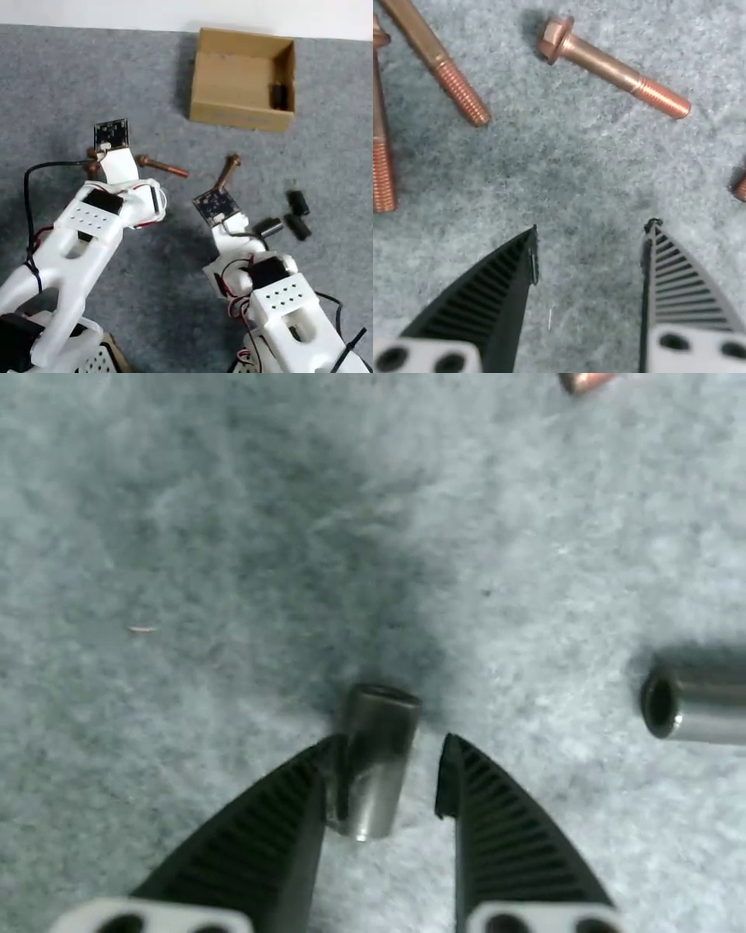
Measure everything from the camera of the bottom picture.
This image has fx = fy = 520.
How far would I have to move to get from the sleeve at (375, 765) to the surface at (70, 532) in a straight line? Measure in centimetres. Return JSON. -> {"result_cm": 9.2}
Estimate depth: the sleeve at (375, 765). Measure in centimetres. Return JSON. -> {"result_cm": 11.9}
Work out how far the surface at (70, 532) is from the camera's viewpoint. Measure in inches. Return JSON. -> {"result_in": 5.0}
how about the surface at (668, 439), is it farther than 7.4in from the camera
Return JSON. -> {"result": false}
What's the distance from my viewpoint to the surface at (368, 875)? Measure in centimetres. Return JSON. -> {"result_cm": 13.8}
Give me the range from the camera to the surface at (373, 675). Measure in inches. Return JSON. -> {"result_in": 5.2}
